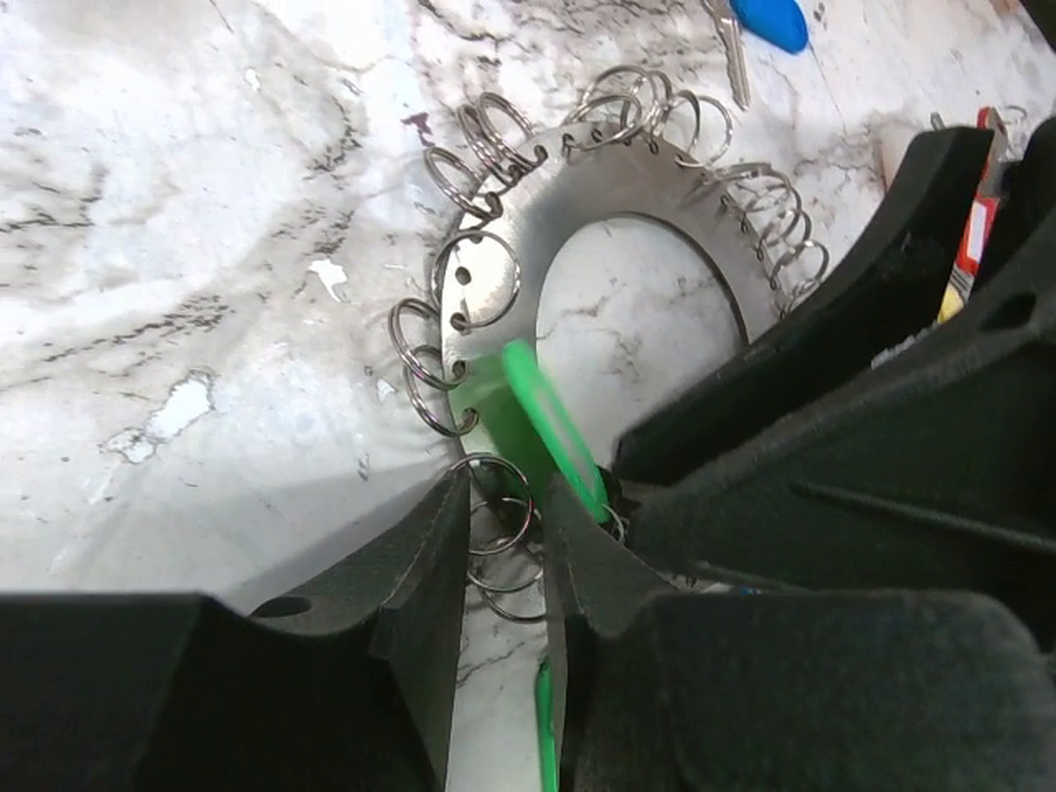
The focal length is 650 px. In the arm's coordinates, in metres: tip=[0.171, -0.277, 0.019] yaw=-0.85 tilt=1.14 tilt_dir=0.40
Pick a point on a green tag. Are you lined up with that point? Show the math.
Green tag: pixel (537, 396)
Spot straight below the gripper: (485, 487)
Offset right in the image: about 0.006 m
Offset up in the image: about 0.021 m
Image right, in the arm's axes = (cos(yaw), sin(yaw)) = (cos(-0.85), sin(-0.85)) = (0.660, -0.751)
Image up, in the arm's axes = (-sin(yaw), cos(yaw)) = (0.751, 0.660)
Move = offset right * image right + offset up * image up = 0.006 * (0.660, -0.751) + 0.021 * (0.751, 0.660) = (0.020, 0.009) m
New position = tip + move = (0.171, -0.277) + (0.020, 0.009) = (0.191, -0.268) m
Distance to move = sqrt(0.020^2 + 0.009^2) = 0.022 m
Lined up (within 0.02 m)? 0.022 >= 0.02, so no
